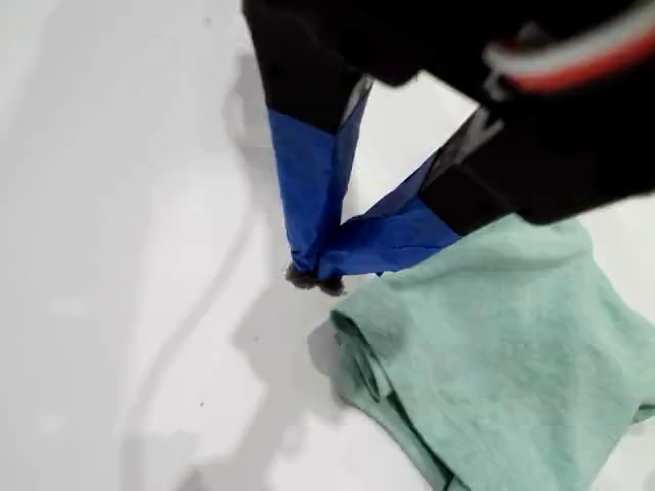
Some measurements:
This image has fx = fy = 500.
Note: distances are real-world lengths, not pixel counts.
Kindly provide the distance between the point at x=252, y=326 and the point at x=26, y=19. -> approximately 21 cm
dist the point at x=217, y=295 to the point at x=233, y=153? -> approximately 9 cm
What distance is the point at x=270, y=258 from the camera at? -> approximately 28 cm
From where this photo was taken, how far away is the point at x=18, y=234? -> approximately 24 cm
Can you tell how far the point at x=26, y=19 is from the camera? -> approximately 28 cm
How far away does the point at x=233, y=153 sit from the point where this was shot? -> approximately 30 cm
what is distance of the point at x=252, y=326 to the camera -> approximately 25 cm
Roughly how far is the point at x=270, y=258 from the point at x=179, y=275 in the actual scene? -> approximately 5 cm
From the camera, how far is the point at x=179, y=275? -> approximately 25 cm
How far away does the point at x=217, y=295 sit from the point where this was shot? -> approximately 26 cm
